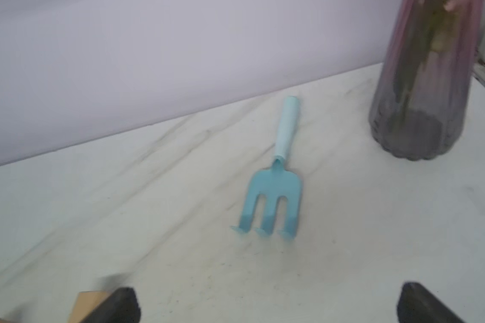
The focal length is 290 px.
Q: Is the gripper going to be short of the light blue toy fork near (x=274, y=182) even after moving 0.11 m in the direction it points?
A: yes
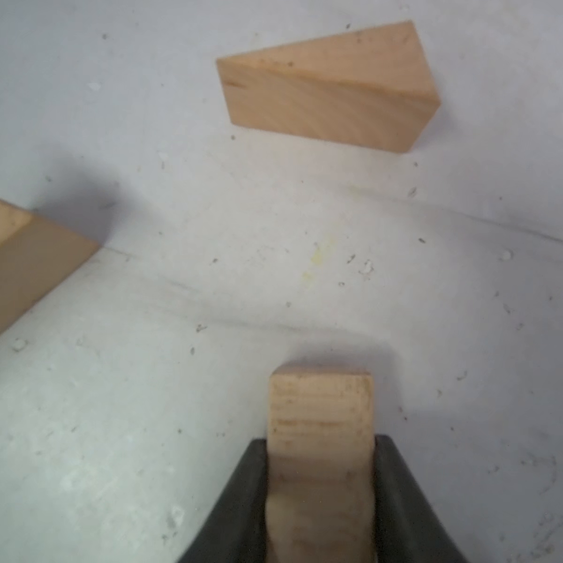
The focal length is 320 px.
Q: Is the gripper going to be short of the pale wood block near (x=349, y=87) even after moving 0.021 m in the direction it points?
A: yes
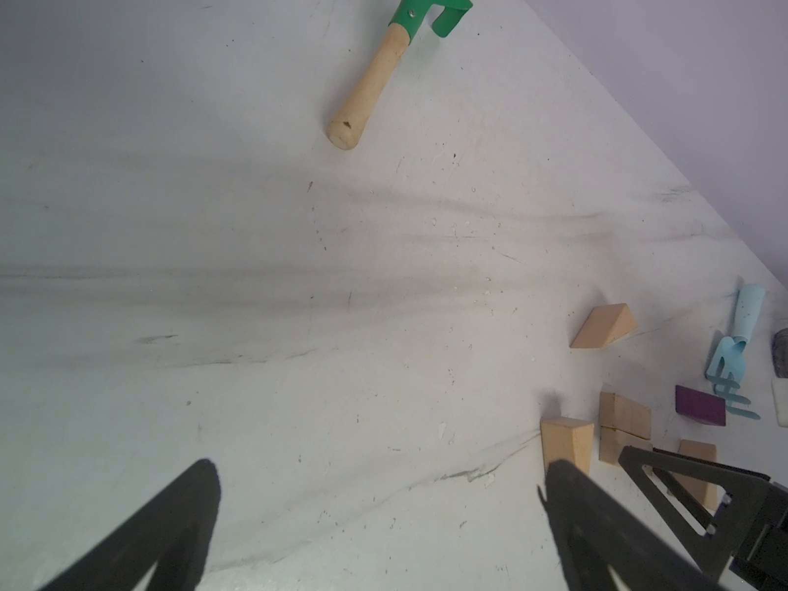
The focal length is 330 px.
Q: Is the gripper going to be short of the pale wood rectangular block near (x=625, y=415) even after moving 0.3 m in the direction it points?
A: no
